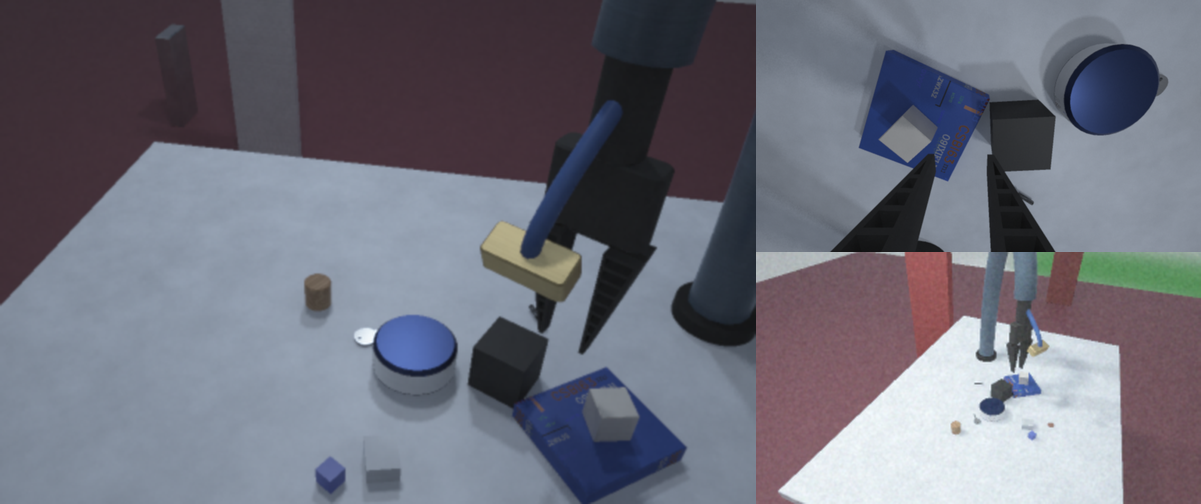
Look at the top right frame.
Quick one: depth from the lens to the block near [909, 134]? 0.179 m.
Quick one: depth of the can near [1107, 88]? 0.181 m.
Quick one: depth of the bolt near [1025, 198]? 0.266 m.
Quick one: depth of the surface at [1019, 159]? 0.188 m.
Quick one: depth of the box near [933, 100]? 0.201 m.
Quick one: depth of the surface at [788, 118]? 0.230 m.
